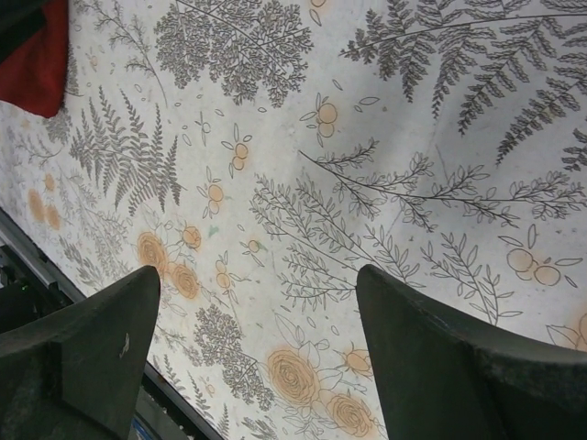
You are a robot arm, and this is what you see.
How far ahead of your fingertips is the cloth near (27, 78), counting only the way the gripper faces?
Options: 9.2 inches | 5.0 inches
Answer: 9.2 inches
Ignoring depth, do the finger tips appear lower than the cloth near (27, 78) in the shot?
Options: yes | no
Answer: yes
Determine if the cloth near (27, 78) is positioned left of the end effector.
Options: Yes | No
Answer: Yes
